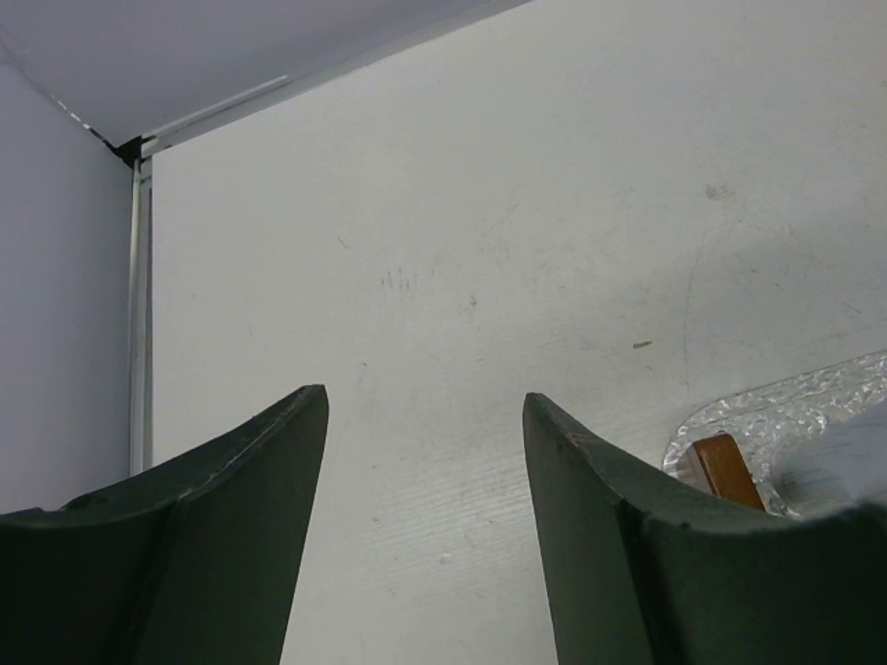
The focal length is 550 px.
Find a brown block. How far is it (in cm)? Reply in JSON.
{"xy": [725, 470], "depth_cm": 25.8}
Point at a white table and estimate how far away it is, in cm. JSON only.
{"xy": [555, 209], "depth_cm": 42.2}
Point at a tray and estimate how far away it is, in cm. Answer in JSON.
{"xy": [776, 414], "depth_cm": 33.0}
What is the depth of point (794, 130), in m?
0.392
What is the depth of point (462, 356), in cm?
40.1
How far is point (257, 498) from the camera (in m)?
0.097
